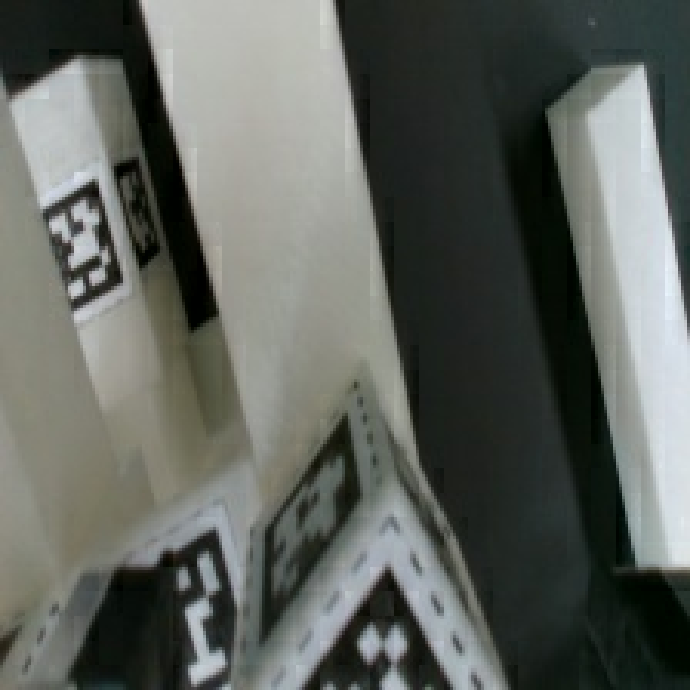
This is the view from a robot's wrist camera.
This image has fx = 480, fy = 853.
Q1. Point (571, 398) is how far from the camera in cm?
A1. approx. 21.0 cm

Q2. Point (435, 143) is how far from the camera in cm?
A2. approx. 18.9 cm

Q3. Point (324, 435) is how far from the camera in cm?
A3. approx. 8.8 cm

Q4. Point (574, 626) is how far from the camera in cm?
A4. approx. 22.7 cm

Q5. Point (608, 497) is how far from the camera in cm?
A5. approx. 21.8 cm

